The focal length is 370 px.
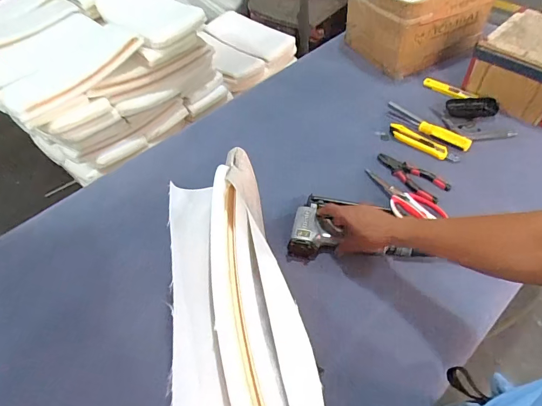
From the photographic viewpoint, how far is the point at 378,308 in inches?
25.04

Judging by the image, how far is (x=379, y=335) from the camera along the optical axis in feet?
1.997

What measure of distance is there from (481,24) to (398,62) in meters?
0.240

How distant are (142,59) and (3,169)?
1.021 meters

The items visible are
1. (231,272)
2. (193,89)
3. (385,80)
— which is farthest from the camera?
(193,89)

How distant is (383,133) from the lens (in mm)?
870

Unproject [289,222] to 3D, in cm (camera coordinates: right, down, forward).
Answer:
(3.6, 3.9, 74.4)

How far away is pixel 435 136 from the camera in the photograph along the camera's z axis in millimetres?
842

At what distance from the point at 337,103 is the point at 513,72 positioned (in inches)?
15.16

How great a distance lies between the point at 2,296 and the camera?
601 millimetres

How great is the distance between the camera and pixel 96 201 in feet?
2.590

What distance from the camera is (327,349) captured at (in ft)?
1.922

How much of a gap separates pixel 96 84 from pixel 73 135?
7.39 inches

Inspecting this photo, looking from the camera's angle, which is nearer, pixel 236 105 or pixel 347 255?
pixel 347 255

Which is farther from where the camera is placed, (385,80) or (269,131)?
(385,80)

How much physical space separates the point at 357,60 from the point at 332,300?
0.762 m

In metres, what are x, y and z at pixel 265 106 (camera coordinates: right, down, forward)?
(-0.012, -0.233, 0.895)

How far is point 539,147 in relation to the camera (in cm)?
80.9

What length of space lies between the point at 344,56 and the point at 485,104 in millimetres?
402

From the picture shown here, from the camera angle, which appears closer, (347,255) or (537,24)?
(347,255)

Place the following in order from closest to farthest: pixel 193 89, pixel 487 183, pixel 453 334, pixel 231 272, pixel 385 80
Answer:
pixel 231 272 < pixel 453 334 < pixel 487 183 < pixel 385 80 < pixel 193 89

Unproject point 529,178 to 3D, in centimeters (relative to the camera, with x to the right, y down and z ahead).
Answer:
(54.7, -5.1, 78.9)

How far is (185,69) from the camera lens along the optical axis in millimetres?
1413
